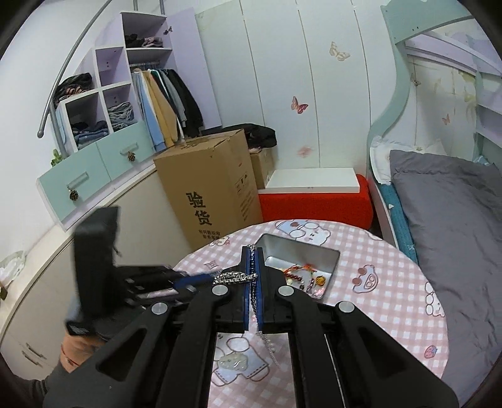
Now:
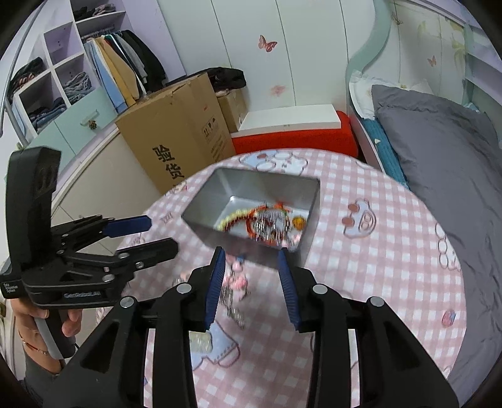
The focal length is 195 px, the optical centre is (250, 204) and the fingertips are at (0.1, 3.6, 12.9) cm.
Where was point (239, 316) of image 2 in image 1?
[271, 344]
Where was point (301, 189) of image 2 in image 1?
[325, 256]
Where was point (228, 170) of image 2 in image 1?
[270, 236]
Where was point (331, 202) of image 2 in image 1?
[345, 266]
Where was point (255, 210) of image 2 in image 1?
[289, 269]
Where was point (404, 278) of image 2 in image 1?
[395, 322]
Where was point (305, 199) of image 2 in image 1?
[328, 263]
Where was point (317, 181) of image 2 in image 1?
[338, 252]
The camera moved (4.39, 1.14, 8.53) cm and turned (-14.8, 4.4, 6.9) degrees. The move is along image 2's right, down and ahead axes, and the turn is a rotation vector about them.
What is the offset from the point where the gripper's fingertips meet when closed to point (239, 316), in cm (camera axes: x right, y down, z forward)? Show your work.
In image 1: (271, 344)
Lens distortion: too large to triangulate
Depth by eye ~ 18.8 cm
Right of the camera ~ -1.2 cm
Down from the camera ~ 12.3 cm
From the fingertips = (right, down, depth) - fingertips = (-1.2, 12.3, 18.8) - (0.1, 3.6, 12.9) = (-1.3, 8.7, 5.9) cm
Between the fingers? no
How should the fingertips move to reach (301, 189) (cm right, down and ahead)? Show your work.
In image 1: (325, 256)
Lens distortion: small
With the camera's turn undone = (325, 256) rotated by (14.8, -4.4, -6.9) degrees = (309, 196)
Parallax in x = 309 - 301 = 8 px, too small to triangulate
Depth by eye ~ 22.8 cm
Right of the camera = (x - centre x) * depth / focal length = (301 - 250) * 22.8 / 195 = 6.0 cm
Down from the camera = (y - centre y) * depth / focal length = (189 - 204) * 22.8 / 195 = -1.8 cm
From the fingertips = (right, down, depth) - fingertips = (6.0, -1.8, 22.8) - (0.1, 3.6, 12.9) = (5.9, -5.4, 9.9) cm
Between the fingers? no
